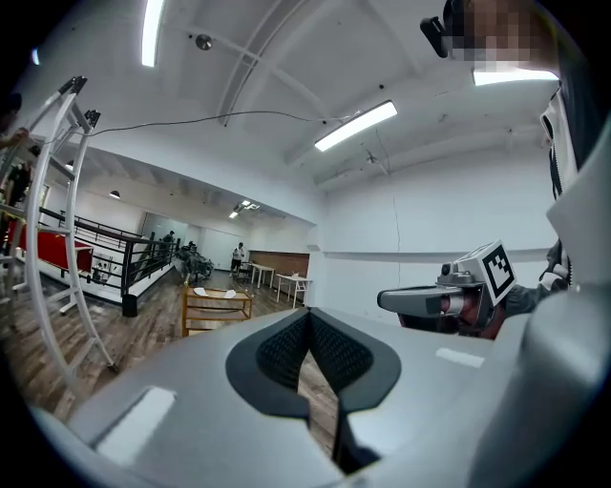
From where the camera sits, does pixel [381, 224] lie nearer than pixel [267, 295]? Answer yes or no.
yes

How far is pixel [349, 247] from pixel [357, 238]?
approx. 0.25 m

What's the z-distance of pixel [340, 303] from the camera?
approx. 2.93 m

How much more remote from the camera is pixel [204, 238] than pixel [357, 238]?
approx. 2.66 m

How far away does pixel [303, 167] sit from the point where this was shot?
approx. 3.26 m

